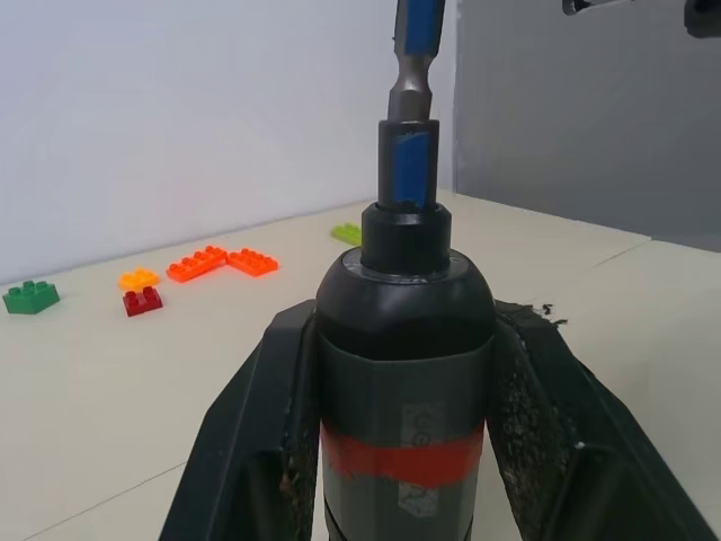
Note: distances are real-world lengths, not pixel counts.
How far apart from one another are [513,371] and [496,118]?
772 mm

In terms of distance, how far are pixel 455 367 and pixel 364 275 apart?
2.2 centimetres

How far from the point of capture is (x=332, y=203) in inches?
28.14

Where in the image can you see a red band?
(403, 457)

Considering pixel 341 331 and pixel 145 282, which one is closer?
pixel 341 331

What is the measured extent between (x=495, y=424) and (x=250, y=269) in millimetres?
427

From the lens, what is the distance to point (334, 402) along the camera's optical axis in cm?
8.0

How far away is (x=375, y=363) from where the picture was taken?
0.238 feet

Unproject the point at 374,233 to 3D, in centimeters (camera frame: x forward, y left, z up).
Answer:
(7.6, -0.2, 0.7)

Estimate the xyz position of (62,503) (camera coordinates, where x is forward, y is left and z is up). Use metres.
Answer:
(0.222, 0.150, -0.116)

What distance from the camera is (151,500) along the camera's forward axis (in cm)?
22.1

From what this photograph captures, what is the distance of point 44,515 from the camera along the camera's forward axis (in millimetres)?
217

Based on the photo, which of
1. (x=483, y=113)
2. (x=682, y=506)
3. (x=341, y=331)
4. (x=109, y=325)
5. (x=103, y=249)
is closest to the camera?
(x=682, y=506)

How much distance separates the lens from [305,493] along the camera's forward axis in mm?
67

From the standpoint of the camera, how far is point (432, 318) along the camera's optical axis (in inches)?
2.81

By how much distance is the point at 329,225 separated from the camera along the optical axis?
640 millimetres

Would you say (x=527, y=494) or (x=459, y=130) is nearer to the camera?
(x=527, y=494)
